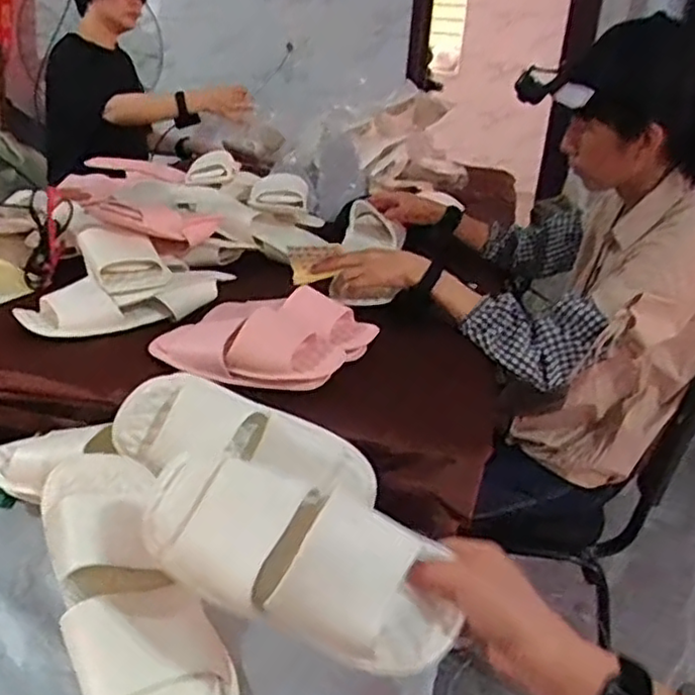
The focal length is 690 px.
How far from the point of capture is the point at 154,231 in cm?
104.4

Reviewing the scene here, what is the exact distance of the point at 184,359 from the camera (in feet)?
2.778

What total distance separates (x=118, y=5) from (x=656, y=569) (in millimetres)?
2204

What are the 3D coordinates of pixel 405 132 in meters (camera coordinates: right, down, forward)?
(0.147, -0.542, 1.749)

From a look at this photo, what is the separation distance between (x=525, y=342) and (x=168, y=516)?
628mm

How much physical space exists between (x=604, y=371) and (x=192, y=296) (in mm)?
616

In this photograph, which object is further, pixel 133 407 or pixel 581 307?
pixel 581 307

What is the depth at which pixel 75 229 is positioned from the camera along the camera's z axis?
107.9 centimetres

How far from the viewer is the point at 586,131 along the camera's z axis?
1009 mm

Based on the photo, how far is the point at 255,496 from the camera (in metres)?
0.527

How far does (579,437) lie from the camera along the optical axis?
45.45 inches

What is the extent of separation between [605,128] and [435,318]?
36.3cm

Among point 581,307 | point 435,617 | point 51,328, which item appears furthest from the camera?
point 581,307

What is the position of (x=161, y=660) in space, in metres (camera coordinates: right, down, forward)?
(-0.147, 0.247, 0.548)

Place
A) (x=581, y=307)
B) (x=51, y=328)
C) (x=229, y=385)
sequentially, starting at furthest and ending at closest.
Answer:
(x=581, y=307) > (x=51, y=328) > (x=229, y=385)

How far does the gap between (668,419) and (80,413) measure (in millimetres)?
841

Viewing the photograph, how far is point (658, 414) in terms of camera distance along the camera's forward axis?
3.486 feet

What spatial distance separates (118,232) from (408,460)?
0.587m

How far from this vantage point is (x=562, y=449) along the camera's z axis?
1161 millimetres

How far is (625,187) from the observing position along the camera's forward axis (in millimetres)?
1159

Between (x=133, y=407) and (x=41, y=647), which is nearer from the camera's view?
(x=41, y=647)

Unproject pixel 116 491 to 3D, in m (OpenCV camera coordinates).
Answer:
(-0.223, 0.139, 0.670)

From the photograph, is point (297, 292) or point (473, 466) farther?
point (297, 292)
